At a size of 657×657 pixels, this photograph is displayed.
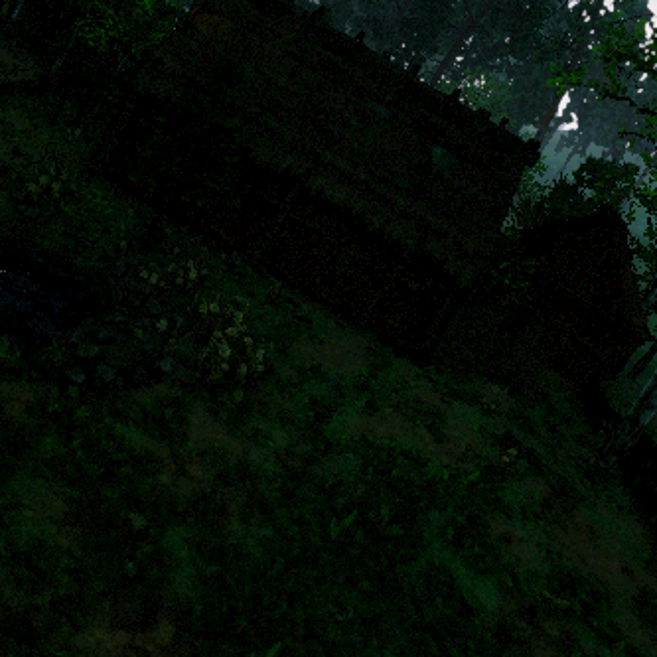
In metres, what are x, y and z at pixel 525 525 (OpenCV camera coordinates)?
(3.68, 3.61, 12.47)

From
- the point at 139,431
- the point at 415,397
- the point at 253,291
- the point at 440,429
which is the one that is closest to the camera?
the point at 139,431

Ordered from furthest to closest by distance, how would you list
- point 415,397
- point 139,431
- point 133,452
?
point 415,397, point 139,431, point 133,452

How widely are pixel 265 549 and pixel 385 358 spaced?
898 cm

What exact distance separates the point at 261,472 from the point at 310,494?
1.02 metres

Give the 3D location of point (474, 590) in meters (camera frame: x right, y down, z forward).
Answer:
(2.26, 3.99, 10.47)

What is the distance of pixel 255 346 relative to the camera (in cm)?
1659

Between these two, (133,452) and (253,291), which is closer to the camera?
(133,452)

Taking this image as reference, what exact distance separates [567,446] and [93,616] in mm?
15765

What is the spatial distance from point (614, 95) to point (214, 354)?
13.4 metres

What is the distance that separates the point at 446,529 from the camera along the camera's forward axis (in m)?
11.4

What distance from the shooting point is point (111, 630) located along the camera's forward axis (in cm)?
769

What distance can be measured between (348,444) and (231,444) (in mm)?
2513

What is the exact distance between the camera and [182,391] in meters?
13.7

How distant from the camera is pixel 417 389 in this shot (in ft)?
54.2

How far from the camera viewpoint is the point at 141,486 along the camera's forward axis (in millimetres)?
10252

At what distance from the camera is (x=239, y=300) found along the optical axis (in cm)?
1665

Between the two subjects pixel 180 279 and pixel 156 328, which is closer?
pixel 156 328

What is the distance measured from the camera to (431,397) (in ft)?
53.3

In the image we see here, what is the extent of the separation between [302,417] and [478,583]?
5.46m

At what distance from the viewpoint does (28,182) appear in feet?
57.7

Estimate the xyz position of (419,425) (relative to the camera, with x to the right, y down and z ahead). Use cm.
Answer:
(205, 212, 1478)

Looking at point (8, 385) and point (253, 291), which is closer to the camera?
point (8, 385)
